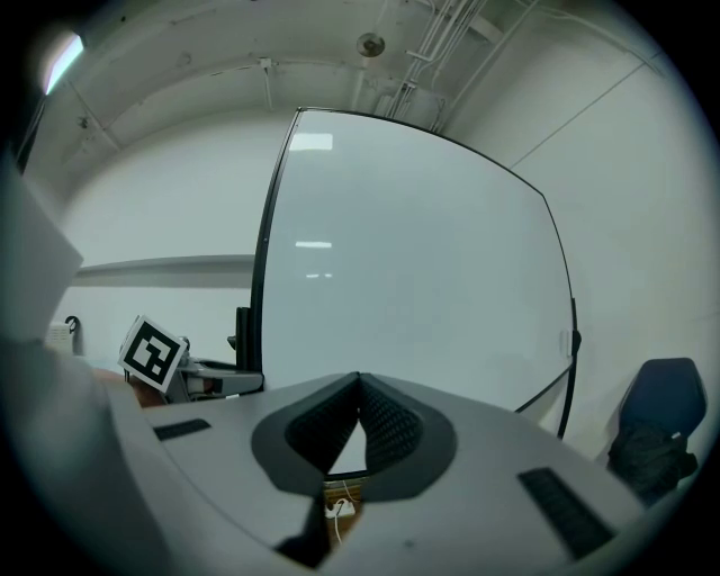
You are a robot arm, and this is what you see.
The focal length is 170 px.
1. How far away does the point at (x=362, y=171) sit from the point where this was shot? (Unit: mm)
about 329 mm
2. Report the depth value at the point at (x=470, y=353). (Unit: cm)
about 32.1 cm
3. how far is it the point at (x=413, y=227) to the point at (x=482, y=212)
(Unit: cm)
about 26.7 cm
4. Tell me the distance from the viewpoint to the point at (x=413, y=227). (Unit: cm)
about 33.3 cm
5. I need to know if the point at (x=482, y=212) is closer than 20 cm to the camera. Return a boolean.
false
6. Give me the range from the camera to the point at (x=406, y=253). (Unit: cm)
about 31.8 cm
